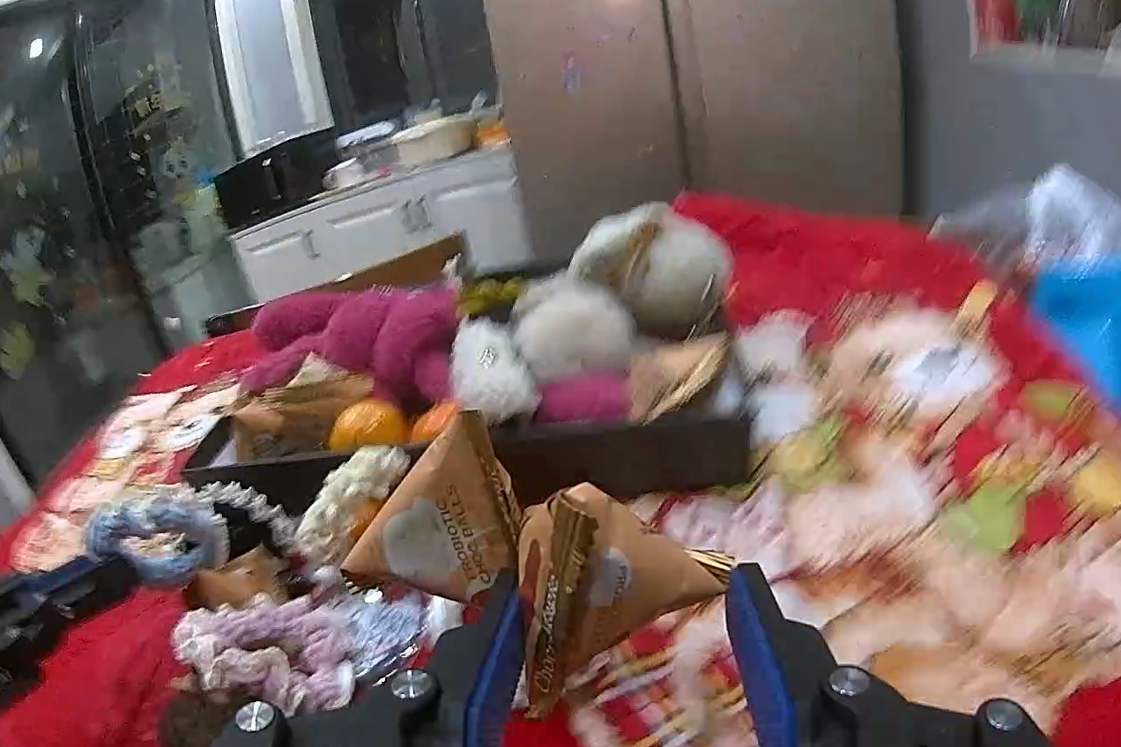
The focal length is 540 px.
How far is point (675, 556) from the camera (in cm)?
11.6
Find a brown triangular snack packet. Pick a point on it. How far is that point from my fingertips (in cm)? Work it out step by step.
Where the fingertips would meet: pixel (635, 586), depth ≈ 12.9 cm
Brown triangular snack packet: pixel (593, 573), depth ≈ 10.7 cm
Ahead = object depth - fingertip depth = 10.7 - 12.9 = -2.2 cm
Right of the fingertips ≈ -0.9 cm
Down from the fingertips ≈ -0.9 cm
Distance = √(ahead² + right² + down²) = √((-2.2)² + (-0.9)² + (-0.9)²) = 2.5 cm
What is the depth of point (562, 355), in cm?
23.3
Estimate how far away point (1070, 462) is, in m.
0.180
